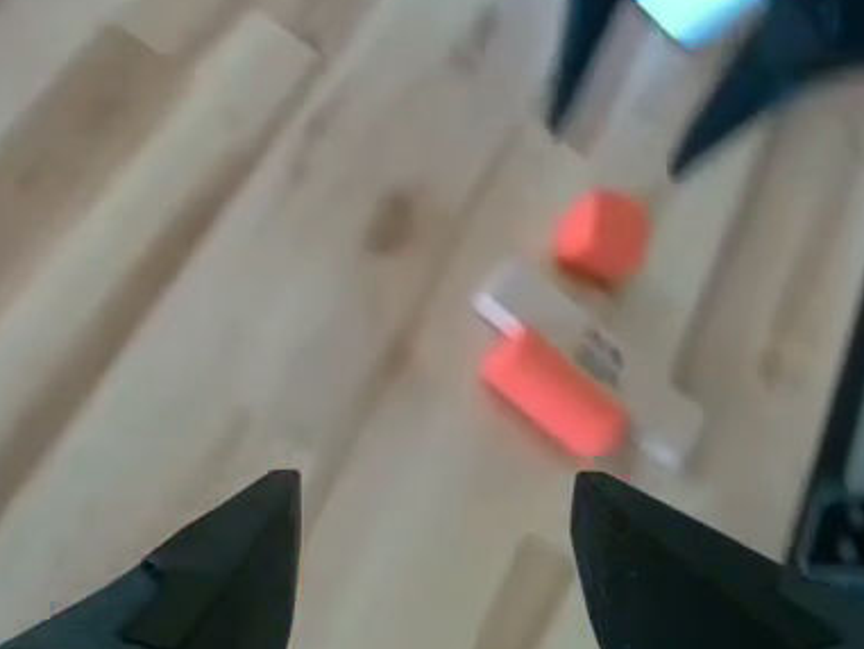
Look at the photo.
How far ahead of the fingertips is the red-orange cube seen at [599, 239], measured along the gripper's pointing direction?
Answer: roughly 24.3 cm
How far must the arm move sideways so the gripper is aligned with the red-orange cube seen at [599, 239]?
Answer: 8.9 cm to the right
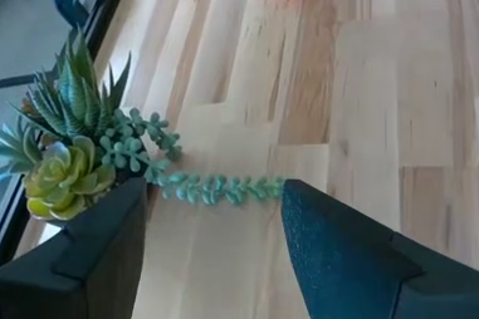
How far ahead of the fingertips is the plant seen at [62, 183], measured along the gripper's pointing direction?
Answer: roughly 15.4 cm
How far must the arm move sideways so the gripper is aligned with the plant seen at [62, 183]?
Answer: 9.4 cm to the left
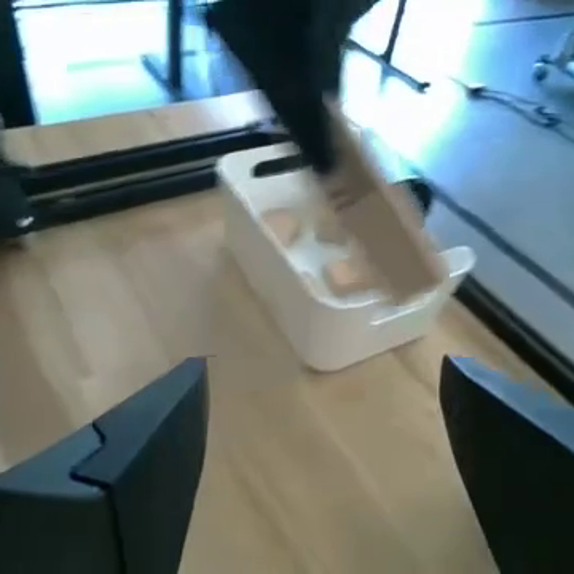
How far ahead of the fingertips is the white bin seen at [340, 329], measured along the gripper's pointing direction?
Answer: roughly 22.6 cm
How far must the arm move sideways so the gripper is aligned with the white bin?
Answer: 2.9 cm to the right
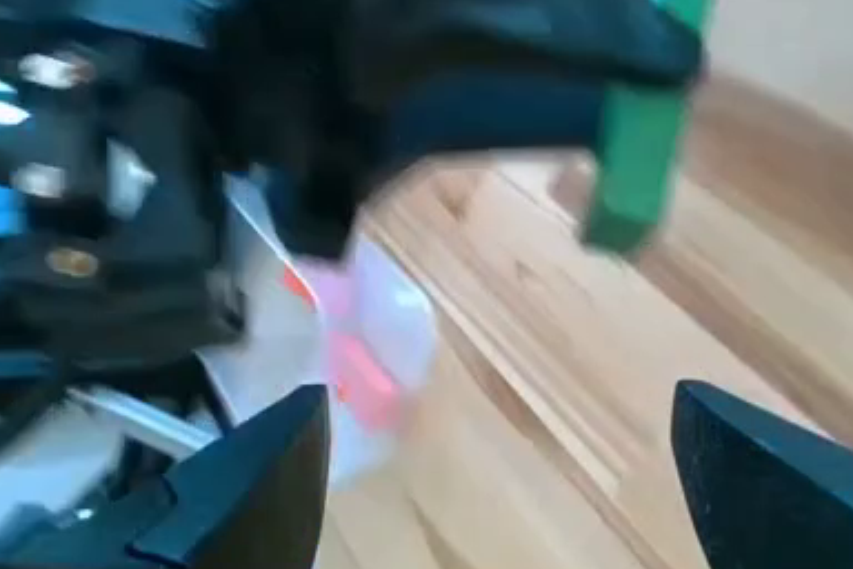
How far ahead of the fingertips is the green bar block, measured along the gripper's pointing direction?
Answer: roughly 6.3 cm
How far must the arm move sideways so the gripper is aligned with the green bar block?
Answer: 3.4 cm to the right
